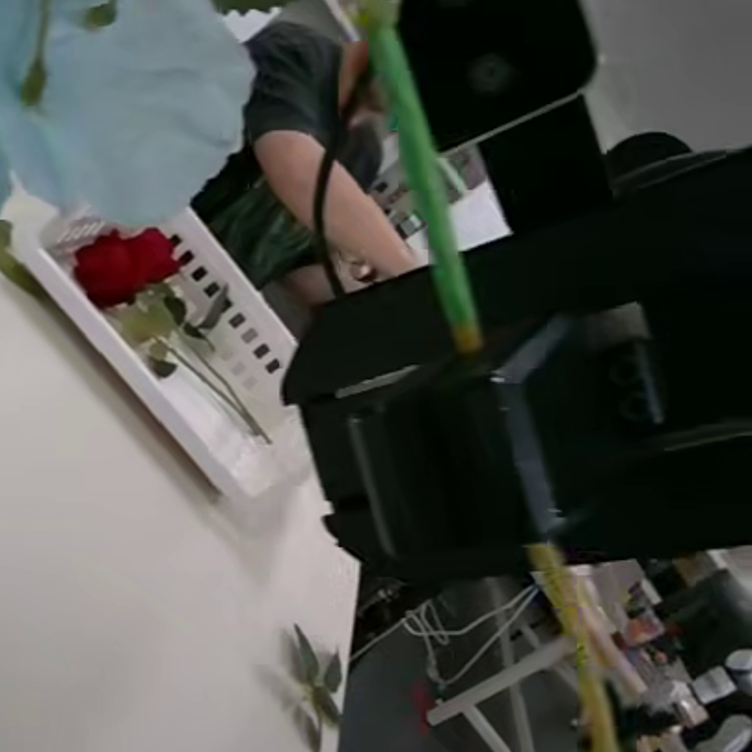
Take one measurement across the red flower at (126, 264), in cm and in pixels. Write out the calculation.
Physical size ≈ 6.8 cm
Opposite edges: (107, 232), (142, 289)
Size in pixels = √((142 - 107)² + (289 - 232)²) = 67 px
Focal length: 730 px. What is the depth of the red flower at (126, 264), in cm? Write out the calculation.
Distance from the camera = focal length · physical size / size in pixels = 730 · 6.8 / 67 = 74.1 cm
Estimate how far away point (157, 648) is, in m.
0.533
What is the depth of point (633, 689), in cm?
240.9
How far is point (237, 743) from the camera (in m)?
0.545
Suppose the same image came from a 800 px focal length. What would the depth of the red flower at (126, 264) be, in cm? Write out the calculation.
Distance from the camera = focal length · physical size / size in pixels = 800 · 6.8 / 67 = 81.2 cm
